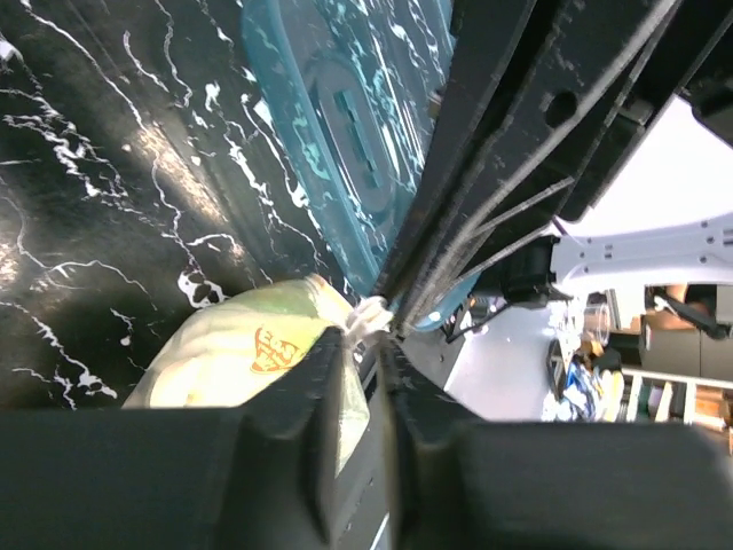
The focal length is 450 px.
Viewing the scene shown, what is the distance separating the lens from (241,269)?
0.358 m

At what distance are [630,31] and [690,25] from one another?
0.039 metres

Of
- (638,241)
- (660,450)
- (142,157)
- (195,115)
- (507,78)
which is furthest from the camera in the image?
(638,241)

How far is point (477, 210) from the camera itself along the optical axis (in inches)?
5.09

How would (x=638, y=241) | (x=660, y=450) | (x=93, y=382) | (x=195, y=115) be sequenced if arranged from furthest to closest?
1. (x=638, y=241)
2. (x=195, y=115)
3. (x=93, y=382)
4. (x=660, y=450)

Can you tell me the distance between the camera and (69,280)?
26.4 centimetres

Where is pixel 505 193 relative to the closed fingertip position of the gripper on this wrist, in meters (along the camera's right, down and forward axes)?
(0.041, -0.044, -0.021)

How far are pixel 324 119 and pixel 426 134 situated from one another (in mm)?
187

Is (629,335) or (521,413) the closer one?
(521,413)

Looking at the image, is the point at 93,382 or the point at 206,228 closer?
the point at 93,382

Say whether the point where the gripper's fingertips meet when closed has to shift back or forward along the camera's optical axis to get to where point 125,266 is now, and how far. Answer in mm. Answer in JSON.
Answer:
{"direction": "forward", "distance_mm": 139}

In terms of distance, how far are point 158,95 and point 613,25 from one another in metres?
0.293

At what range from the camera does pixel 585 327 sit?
115.8 cm

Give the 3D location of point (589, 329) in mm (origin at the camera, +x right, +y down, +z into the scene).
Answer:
(588, 133, 1180)

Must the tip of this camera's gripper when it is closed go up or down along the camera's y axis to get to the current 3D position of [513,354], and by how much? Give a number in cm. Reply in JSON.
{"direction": "down", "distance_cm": 11.6}

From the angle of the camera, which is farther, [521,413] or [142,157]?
[521,413]

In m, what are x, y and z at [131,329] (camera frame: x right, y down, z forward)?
(-0.156, 0.033, 0.292)

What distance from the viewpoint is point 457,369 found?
0.638 metres

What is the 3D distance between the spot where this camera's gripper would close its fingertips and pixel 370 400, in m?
0.356

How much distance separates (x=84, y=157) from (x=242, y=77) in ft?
0.468

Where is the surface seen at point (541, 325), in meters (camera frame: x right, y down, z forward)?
(0.356, 0.096, 0.916)

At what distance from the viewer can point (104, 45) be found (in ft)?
0.912

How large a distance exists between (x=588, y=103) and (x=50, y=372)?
0.298 meters

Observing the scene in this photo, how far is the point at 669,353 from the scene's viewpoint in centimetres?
403.6

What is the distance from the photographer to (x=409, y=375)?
4.09 inches

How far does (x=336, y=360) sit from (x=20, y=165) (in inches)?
9.35

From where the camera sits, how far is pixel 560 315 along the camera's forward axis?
1.010m
